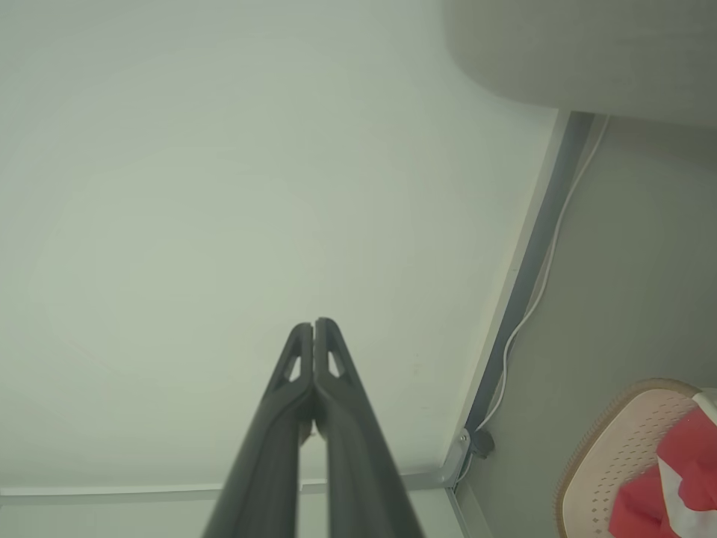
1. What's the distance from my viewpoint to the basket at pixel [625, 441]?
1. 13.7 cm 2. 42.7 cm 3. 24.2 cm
2
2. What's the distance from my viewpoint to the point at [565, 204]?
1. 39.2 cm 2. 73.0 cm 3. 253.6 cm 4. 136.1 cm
2
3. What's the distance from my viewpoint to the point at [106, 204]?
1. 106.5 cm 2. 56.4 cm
2
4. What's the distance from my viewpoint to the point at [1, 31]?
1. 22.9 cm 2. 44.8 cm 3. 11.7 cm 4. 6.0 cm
2
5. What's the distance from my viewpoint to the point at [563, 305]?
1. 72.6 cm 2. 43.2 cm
1
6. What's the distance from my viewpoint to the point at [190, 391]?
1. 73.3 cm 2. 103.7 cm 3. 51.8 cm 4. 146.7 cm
1
